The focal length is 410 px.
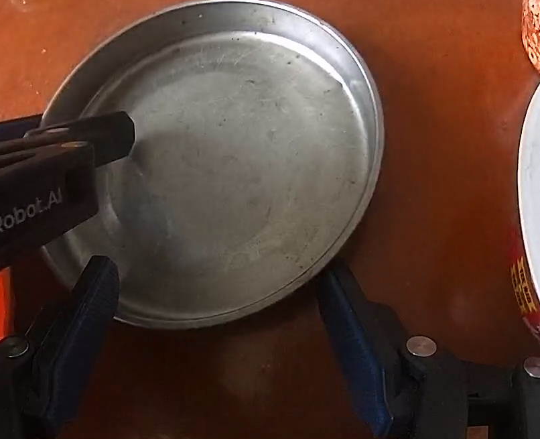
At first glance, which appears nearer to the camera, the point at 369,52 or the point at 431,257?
the point at 431,257

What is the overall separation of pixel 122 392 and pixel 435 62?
0.182m

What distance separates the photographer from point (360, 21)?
0.174 metres

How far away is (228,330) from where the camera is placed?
138 mm

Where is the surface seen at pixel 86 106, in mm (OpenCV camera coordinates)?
(-77, -46, 157)

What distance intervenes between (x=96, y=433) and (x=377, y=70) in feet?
0.603

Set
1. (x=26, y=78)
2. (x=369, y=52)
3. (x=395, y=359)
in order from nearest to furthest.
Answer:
(x=395, y=359) < (x=369, y=52) < (x=26, y=78)

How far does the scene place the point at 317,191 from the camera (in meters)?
0.141

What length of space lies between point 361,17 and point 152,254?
0.141m

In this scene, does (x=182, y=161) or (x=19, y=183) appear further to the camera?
(x=182, y=161)

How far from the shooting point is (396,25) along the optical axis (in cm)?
17.0

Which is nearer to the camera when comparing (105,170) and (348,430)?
(348,430)

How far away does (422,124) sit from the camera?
0.499ft

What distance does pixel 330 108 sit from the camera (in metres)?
0.148

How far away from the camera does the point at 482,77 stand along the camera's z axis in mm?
155

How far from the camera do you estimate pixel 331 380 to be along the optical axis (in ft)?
0.419

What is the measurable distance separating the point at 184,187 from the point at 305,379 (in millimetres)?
81

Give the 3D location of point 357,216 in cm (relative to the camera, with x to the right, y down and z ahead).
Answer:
(2.7, 0.0, 12.5)

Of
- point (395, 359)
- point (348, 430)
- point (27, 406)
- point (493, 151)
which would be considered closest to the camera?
point (27, 406)

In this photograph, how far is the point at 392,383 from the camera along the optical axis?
0.254 feet

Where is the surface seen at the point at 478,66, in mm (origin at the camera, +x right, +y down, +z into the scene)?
(94, -63, 157)

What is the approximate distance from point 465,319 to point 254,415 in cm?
7.6

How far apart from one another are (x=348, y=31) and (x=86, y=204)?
0.139m
